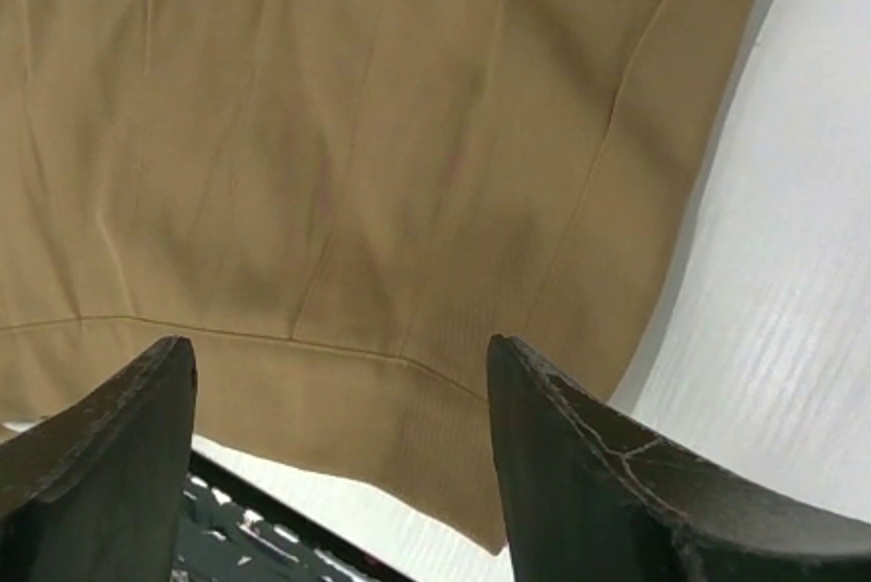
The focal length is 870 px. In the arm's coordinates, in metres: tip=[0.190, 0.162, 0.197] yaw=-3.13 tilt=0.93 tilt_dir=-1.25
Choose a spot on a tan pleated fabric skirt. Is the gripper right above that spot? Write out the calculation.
Tan pleated fabric skirt: pixel (278, 31)
Where the gripper would land: (522, 296)
Gap right in the image ≈ -0.094 m
Gap up in the image ≈ 0.100 m
Image right, in the arm's axes = (cos(yaw), sin(yaw)) = (cos(-3.13), sin(-3.13)) = (-1.000, -0.012)
Image up, in the arm's axes = (-sin(yaw), cos(yaw)) = (0.012, -1.000)
Move = gap right · image right + gap up · image up = -0.094 · (-1.000, -0.012) + 0.100 · (0.012, -1.000) = (0.095, -0.099) m
New position = tip + move = (0.190, 0.162) + (0.095, -0.099) = (0.285, 0.063) m
Length of the move = √(0.095² + (-0.099)²) = 0.137 m
Lined up (within 0.02 m)? 0.137 ≥ 0.02, so no
